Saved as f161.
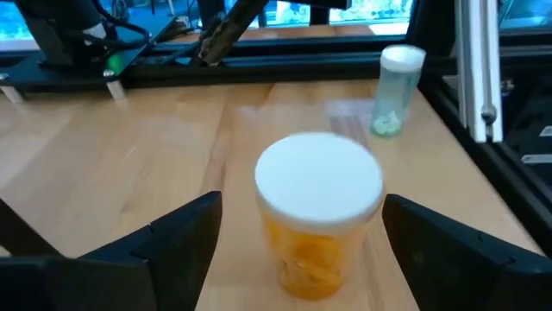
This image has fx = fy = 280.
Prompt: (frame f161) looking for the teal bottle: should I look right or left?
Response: right

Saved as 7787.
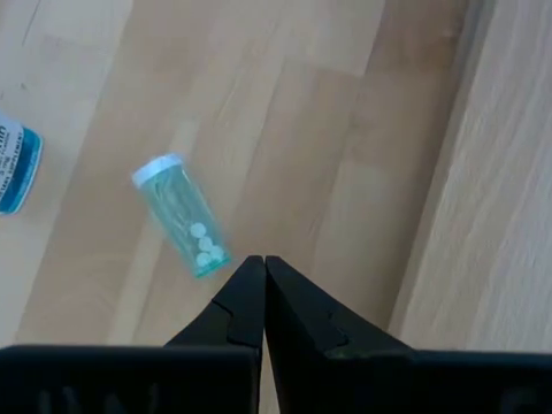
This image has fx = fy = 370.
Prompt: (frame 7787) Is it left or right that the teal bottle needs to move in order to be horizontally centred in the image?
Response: right

